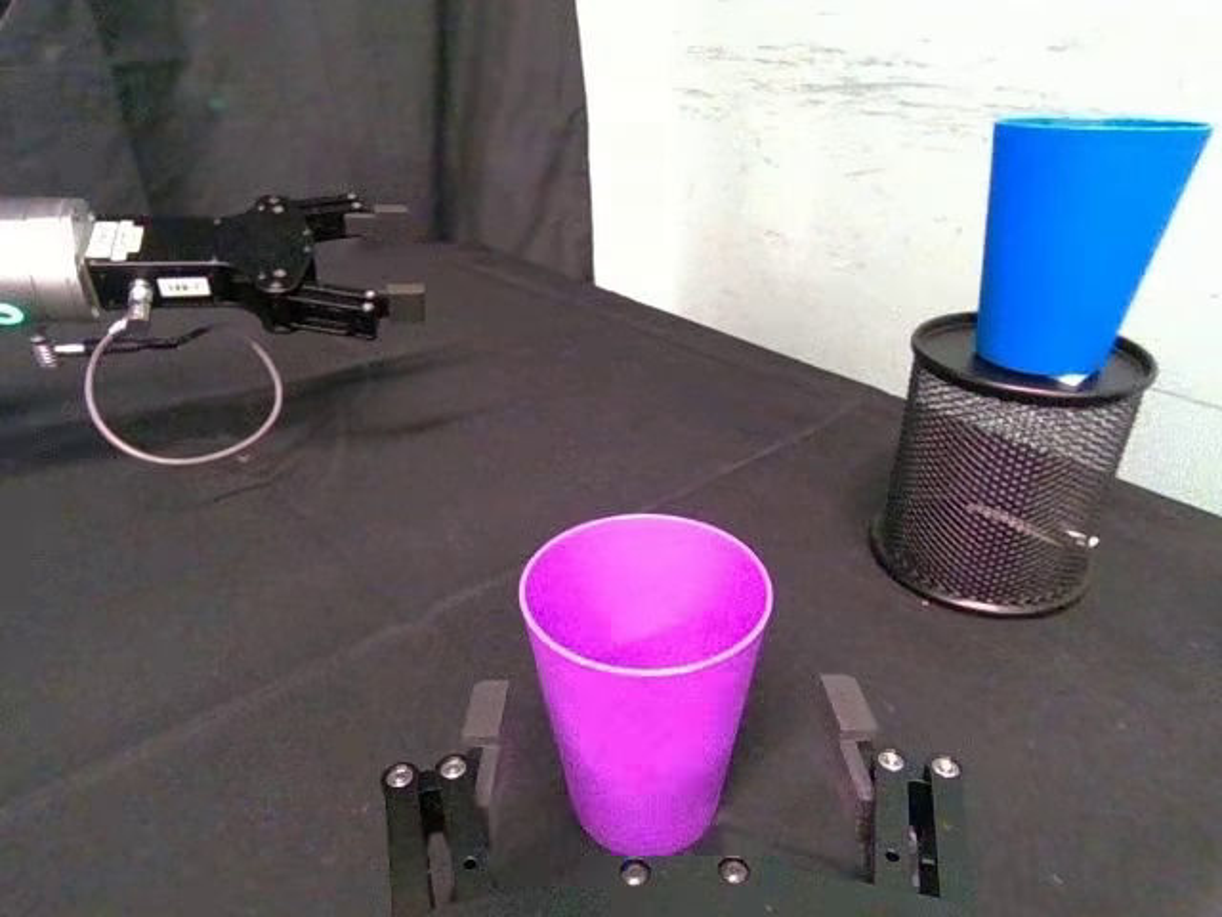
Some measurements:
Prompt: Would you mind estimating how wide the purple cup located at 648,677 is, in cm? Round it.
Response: 5

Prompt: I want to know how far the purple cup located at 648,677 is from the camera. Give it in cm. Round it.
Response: 16

